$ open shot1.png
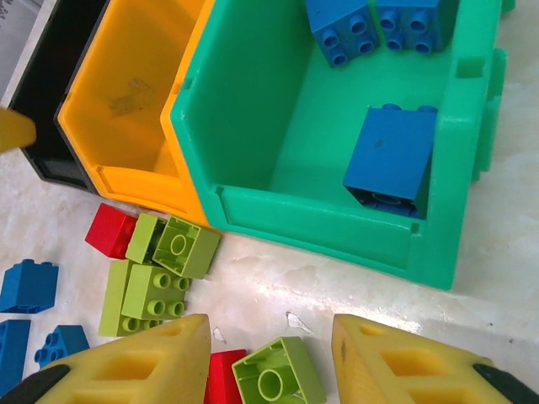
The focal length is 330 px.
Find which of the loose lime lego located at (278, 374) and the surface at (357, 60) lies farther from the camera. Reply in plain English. the surface at (357, 60)
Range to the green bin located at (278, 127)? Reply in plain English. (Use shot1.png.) It's roughly 20.2 centimetres from the lens.
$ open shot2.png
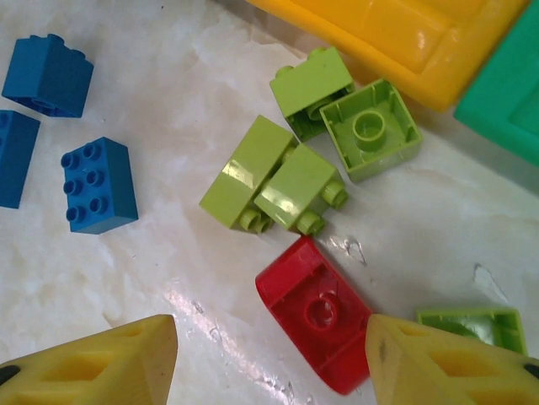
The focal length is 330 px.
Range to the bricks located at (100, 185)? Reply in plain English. I'd estimate 18.2 centimetres.
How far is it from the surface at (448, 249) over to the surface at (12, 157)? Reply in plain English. Roughly 26.6 centimetres in a straight line.
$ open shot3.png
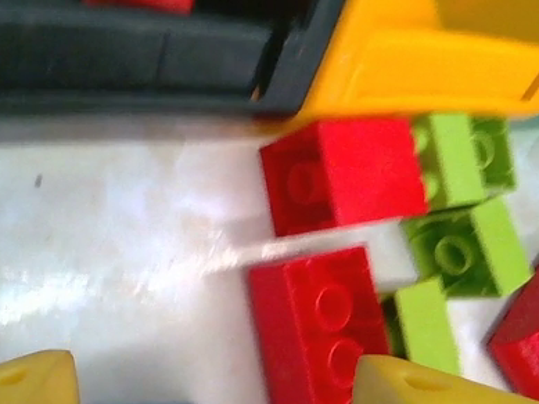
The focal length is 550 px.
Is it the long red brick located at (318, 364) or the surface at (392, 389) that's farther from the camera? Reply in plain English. The long red brick located at (318, 364) is farther.
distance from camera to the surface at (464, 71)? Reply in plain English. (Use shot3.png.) Approximately 18.4 centimetres.
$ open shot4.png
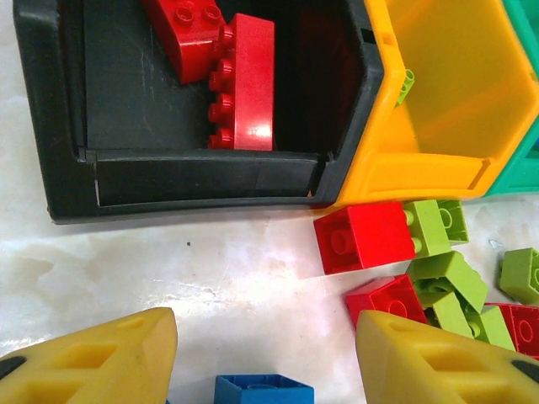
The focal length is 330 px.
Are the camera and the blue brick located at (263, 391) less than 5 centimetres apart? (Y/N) N
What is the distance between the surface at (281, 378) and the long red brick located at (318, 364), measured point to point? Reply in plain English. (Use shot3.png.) It comes to 1.3 centimetres.
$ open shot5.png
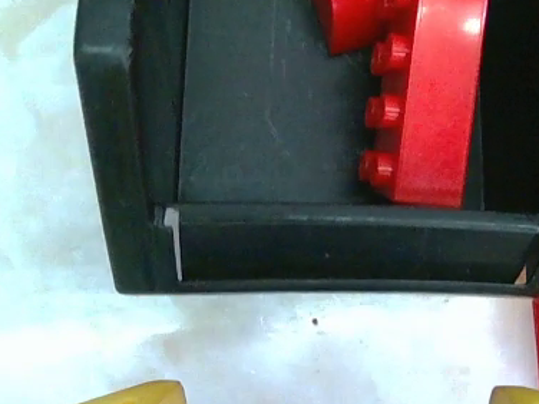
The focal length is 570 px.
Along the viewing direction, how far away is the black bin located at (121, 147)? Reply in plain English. 11.2 centimetres, roughly.
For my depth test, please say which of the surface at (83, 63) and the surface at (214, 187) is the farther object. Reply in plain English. The surface at (214, 187).
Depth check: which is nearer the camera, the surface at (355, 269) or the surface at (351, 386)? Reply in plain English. The surface at (355, 269).
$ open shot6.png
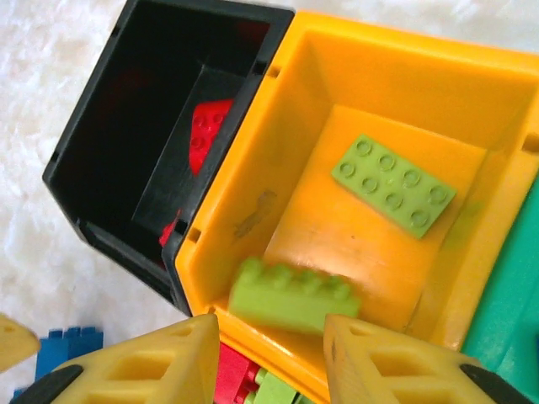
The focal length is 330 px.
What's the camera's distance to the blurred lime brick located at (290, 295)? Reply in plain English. Around 17.5 centimetres.
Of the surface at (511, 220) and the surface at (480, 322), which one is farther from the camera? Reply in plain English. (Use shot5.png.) That's the surface at (480, 322).
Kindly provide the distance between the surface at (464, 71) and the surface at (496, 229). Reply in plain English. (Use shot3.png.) Straight line: 5.4 centimetres.
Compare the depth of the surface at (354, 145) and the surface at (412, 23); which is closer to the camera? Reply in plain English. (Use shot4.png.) The surface at (354, 145), by the look of it.
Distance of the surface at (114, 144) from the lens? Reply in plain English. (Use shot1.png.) I'd estimate 24.6 centimetres.
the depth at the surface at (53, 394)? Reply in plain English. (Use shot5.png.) About 16.3 centimetres.
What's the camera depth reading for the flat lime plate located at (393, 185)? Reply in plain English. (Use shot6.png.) Close to 18.6 centimetres.
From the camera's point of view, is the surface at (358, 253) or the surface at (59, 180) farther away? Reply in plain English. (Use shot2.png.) The farther one is the surface at (59, 180).
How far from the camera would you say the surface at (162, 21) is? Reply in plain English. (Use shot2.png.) Roughly 21.2 centimetres.
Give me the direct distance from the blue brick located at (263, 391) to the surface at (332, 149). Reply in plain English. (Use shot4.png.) Roughly 10.3 centimetres.
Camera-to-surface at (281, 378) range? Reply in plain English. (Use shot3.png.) Its depth is about 16.1 centimetres.
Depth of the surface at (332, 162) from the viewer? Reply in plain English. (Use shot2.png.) I'd estimate 16.1 centimetres.
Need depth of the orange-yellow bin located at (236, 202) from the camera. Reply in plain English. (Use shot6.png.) 16.9 centimetres.
